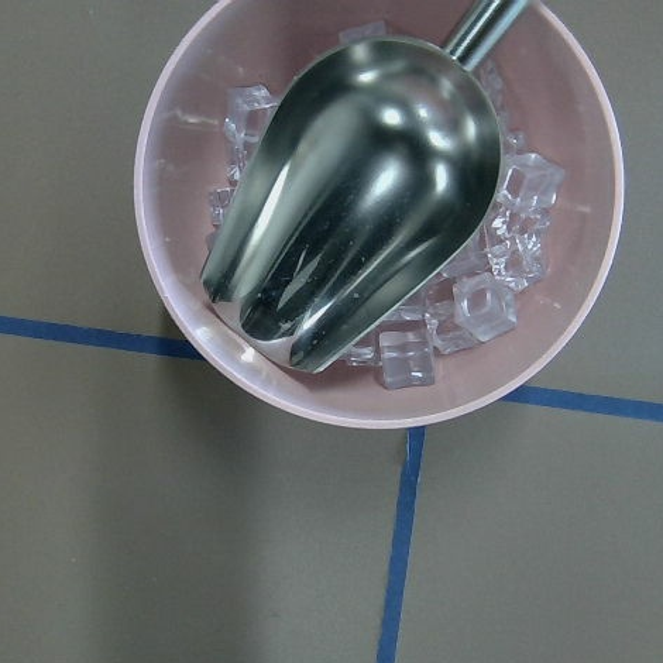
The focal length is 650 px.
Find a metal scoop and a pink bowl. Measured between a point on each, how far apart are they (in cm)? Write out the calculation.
Metal scoop: at (368, 182), depth ≈ 27.7 cm
Pink bowl: at (246, 41), depth ≈ 29.8 cm
Difference across the image ≈ 8.8 cm
Depth difference = 29.8 - 27.7 = 2.1 cm
Distance = sqrt(difference across the image^2 + depth difference^2) = sqrt(8.8^2 + 2.1^2) = 9.0 cm
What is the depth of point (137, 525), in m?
0.37
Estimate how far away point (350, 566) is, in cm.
36.3
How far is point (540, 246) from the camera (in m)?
0.31
